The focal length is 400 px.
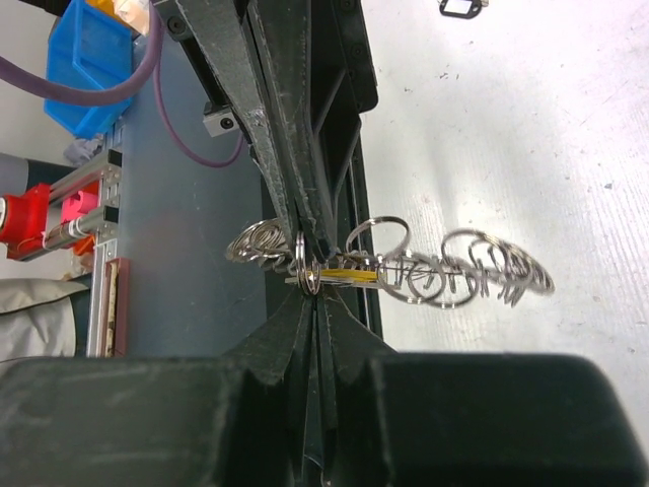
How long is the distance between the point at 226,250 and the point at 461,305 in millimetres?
341

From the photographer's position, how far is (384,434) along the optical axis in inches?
1.55

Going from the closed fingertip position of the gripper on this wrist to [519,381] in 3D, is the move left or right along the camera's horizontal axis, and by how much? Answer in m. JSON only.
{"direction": "right", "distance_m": 0.019}

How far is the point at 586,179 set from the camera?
0.338m

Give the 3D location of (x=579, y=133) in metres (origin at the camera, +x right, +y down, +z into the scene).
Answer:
(0.226, -0.095, 0.347)

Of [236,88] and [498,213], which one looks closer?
[236,88]

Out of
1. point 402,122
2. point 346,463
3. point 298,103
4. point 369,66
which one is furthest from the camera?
point 402,122

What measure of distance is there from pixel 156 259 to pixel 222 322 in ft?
0.655

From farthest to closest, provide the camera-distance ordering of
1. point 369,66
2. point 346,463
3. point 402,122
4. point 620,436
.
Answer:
point 402,122
point 369,66
point 346,463
point 620,436

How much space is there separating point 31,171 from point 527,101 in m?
2.131

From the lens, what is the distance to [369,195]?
460 millimetres

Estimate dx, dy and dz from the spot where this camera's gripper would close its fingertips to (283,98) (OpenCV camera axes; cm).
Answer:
(-0.9, -6.1, -3.1)

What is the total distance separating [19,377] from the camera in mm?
32

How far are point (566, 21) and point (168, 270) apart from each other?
60.7cm

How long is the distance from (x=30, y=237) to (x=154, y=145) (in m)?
0.416

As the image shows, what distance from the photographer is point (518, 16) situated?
39.7 cm

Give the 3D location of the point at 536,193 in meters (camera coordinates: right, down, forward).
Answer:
(0.194, -0.044, 0.358)

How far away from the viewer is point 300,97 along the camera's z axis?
4.65 inches

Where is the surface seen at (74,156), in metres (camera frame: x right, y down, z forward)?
(-1.373, -0.472, 2.190)

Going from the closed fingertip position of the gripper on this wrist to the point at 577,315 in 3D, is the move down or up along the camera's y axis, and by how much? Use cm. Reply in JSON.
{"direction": "down", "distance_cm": 4.1}

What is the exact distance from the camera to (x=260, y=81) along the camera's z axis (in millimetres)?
120

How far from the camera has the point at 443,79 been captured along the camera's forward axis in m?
0.432

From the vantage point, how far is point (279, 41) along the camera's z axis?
0.118m

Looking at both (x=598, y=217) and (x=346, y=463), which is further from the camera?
(x=598, y=217)

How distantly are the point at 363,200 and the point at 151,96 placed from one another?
1.814ft

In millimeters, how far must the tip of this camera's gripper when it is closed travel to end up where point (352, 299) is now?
304

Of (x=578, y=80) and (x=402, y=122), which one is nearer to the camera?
(x=578, y=80)
